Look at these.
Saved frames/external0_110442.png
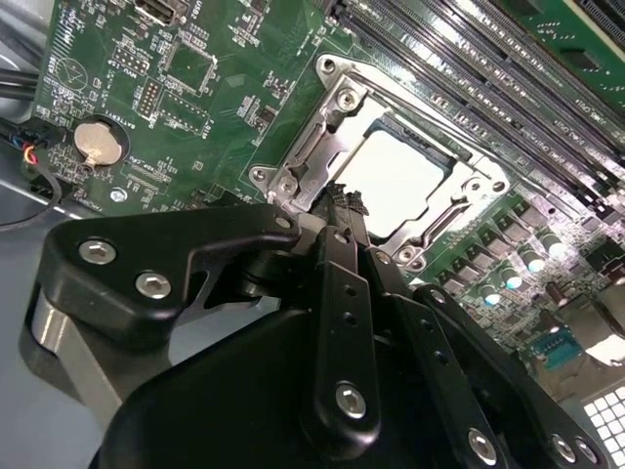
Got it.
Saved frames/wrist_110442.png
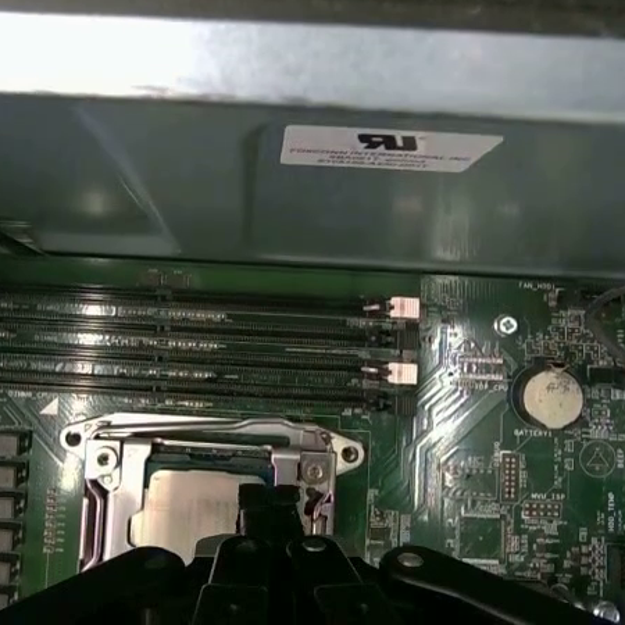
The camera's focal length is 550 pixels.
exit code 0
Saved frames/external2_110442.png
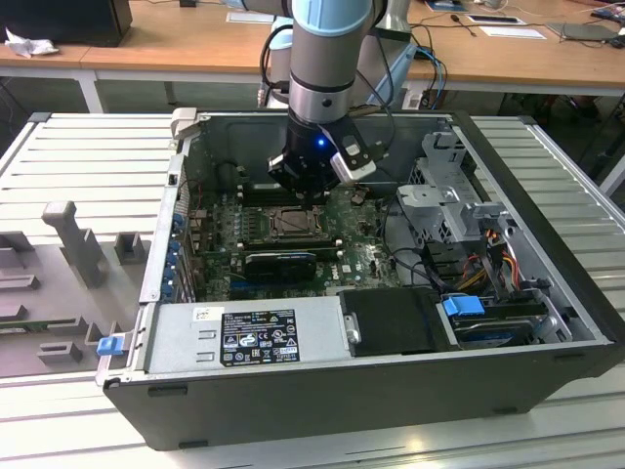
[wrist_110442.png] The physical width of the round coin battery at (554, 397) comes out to 0.021 m.
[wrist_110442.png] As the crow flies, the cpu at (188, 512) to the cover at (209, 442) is 0.023 m.
